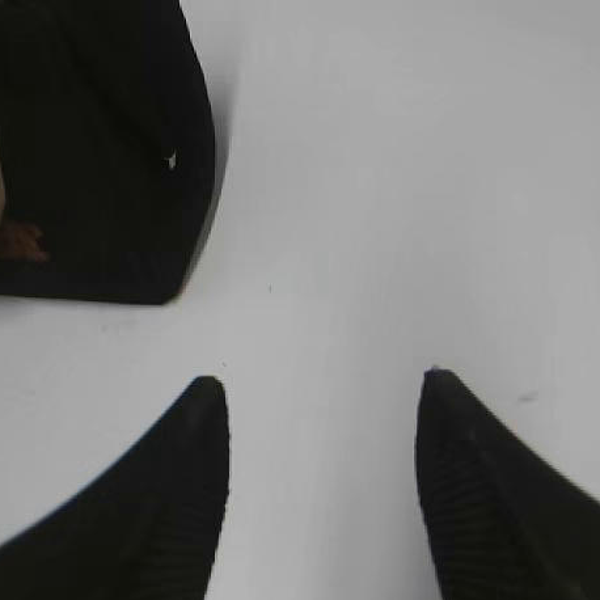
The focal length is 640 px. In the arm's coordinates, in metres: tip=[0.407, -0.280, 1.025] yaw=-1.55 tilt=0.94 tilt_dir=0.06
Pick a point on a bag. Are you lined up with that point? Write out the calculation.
Bag: at (62, 134)
Where the gripper would land if lowered vertically: (342, 570)
Offset right in the picture ~ -0.126 m
Offset up in the picture ~ 0.180 m
Picture right, in the arm's axes = (cos(yaw), sin(yaw)) = (cos(-1.55), sin(-1.55)) = (0.021, -1.000)
Picture up, in the arm's axes = (-sin(yaw), cos(yaw)) = (1.000, 0.021)
Move = offset right * picture right + offset up * picture up = -0.126 * (0.021, -1.000) + 0.180 * (1.000, 0.021) = (0.177, 0.130) m
Goal = tip + move = (0.407, -0.280) + (0.177, 0.130) = (0.584, -0.150) m
Length of the move = sqrt(0.177**2 + 0.130**2) = 0.220 m
Lined up (within 0.02 m)? 0.220 >= 0.02, so no
